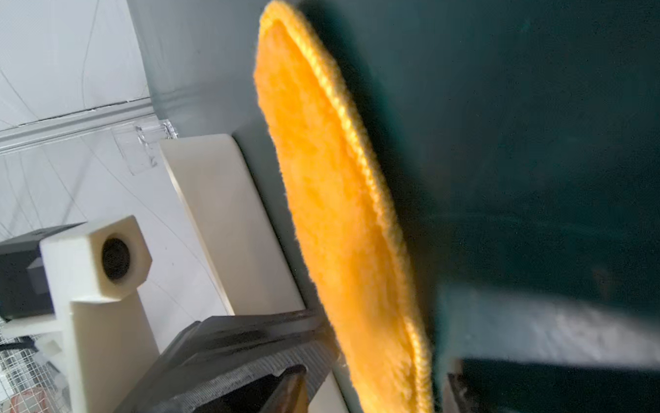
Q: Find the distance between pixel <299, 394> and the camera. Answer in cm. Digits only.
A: 9.5
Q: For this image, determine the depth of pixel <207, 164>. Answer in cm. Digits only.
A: 19.0
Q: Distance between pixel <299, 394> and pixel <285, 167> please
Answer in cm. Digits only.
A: 7.2
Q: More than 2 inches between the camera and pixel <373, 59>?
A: yes
